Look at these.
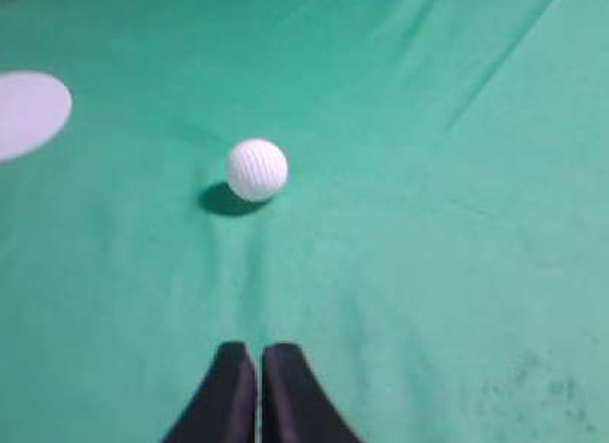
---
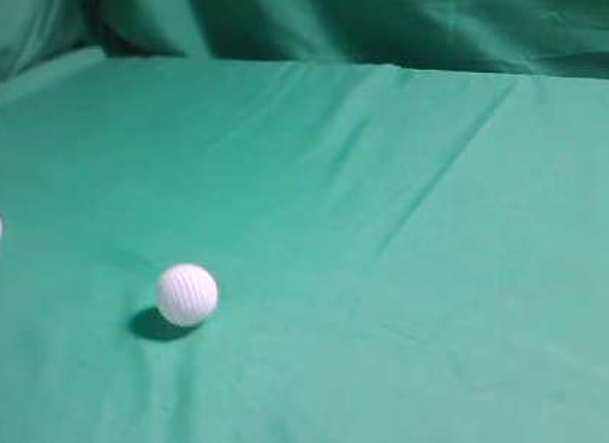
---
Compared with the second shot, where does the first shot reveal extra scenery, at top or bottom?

bottom

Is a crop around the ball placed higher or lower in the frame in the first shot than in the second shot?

higher

